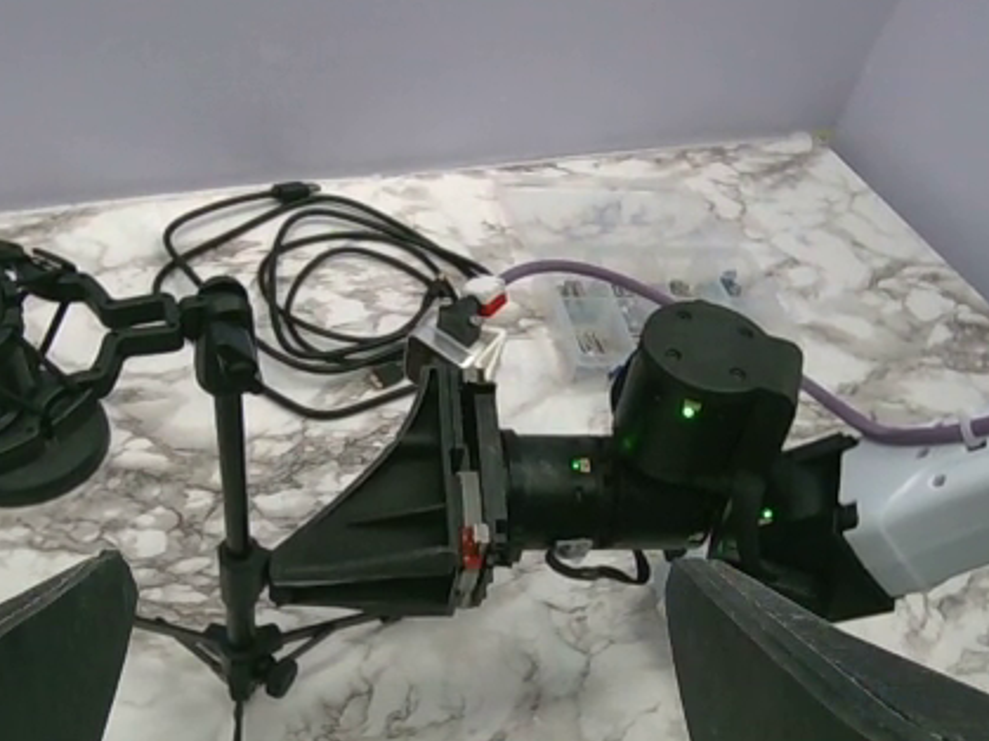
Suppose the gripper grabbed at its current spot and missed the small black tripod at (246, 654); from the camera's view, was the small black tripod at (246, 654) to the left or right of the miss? left
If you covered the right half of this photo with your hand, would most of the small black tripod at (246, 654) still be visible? yes
